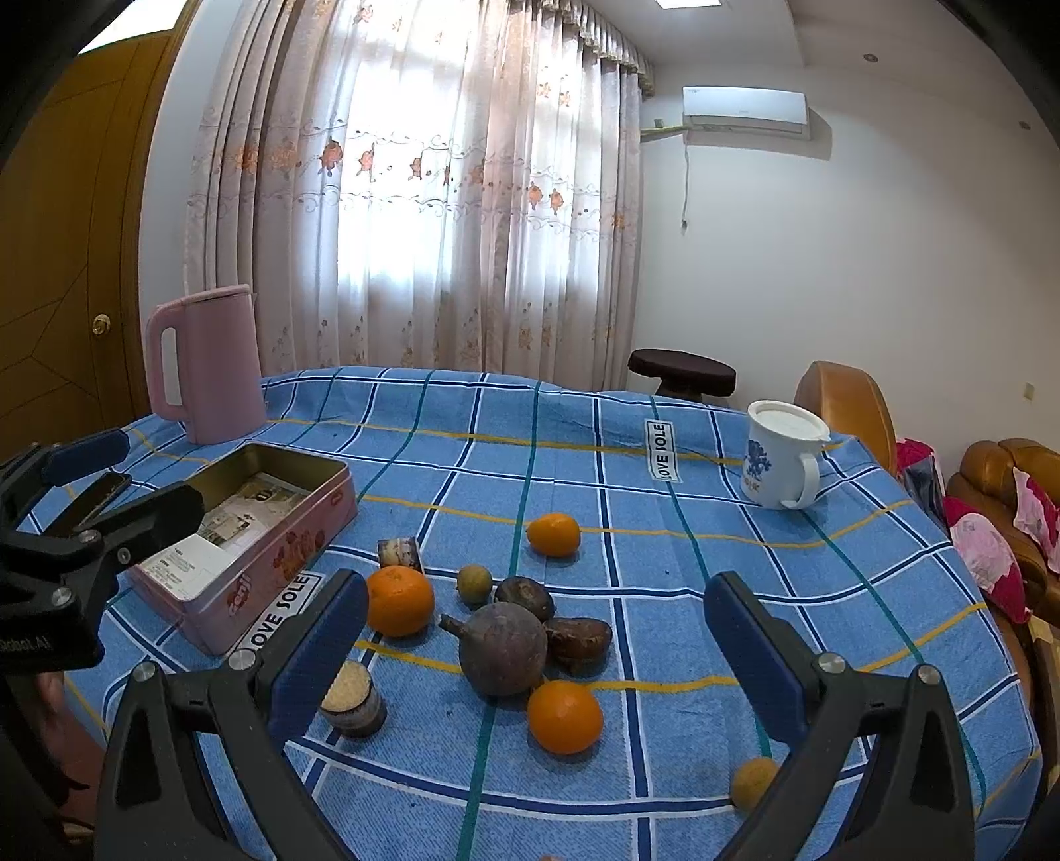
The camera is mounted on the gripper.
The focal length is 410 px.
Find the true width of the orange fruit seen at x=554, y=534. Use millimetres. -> 41 mm
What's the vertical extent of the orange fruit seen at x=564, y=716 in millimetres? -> 28 mm
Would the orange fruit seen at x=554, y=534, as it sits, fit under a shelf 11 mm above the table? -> Nope
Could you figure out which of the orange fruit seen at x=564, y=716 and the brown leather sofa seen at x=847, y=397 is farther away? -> The brown leather sofa
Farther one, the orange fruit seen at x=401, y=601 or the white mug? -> The white mug
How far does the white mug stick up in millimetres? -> 89 mm
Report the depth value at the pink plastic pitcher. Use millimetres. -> 427 mm
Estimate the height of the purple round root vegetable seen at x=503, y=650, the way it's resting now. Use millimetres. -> 45 mm
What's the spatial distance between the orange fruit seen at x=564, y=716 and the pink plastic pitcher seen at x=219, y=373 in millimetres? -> 570 mm
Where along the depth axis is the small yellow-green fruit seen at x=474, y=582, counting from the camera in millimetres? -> 256 mm
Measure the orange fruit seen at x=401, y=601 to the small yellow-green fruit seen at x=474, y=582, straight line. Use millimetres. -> 53 mm
